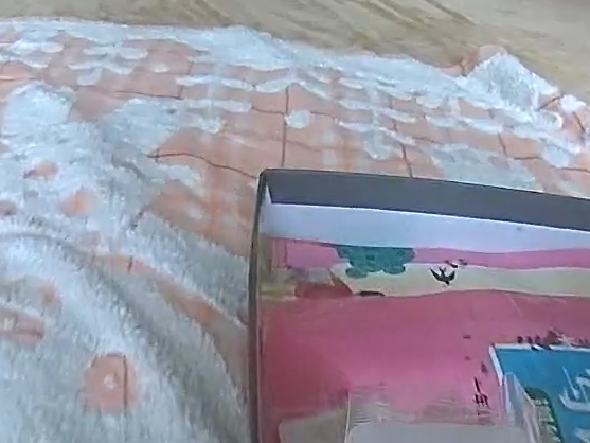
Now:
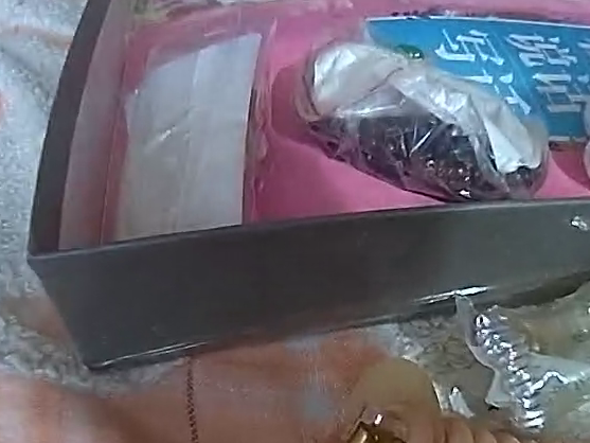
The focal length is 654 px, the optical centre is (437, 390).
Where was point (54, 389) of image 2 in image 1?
out of view
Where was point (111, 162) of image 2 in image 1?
out of view
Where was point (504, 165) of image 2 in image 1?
out of view
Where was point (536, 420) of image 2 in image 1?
out of view
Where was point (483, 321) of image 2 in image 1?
out of view
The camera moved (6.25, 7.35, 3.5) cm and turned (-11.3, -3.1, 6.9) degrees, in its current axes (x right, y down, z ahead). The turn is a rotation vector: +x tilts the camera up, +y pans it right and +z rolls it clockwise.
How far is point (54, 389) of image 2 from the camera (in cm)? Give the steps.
In image 1: out of view, so can't triangulate
Depth by eye ~ 13.4 cm
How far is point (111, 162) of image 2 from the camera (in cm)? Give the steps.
In image 1: out of view, so can't triangulate
Depth by eye ~ 17.5 cm
